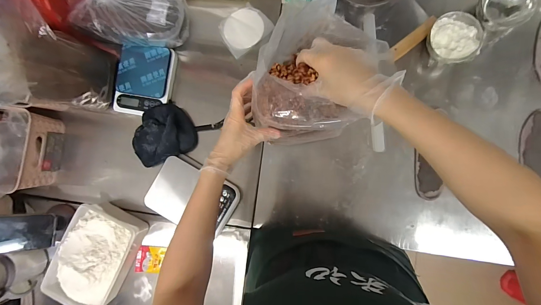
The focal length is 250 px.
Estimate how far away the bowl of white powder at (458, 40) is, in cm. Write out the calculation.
Edge pixels: (427, 37), (483, 37)
Real size ≈ 13.2 cm
Apparent size = 483 - 427 = 56 px
Depth = focal length × real size / apparent size = 250 × 13.2 / 56 = 58.9 cm
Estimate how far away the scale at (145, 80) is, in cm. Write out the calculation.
Edge pixels: (141, 46), (141, 115)
Real size ≈ 17.2 cm
Apparent size = 115 - 46 = 69 px
Depth = focal length × real size / apparent size = 250 × 17.2 / 69 = 62.3 cm
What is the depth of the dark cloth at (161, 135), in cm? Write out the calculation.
Edge pixels: (132, 147), (193, 122)
Real size ≈ 15.9 cm
Apparent size = √((193 - 132)² + (147 - 122)²) = 66 px
Depth = focal length × real size / apparent size = 250 × 15.9 / 66 = 60.2 cm
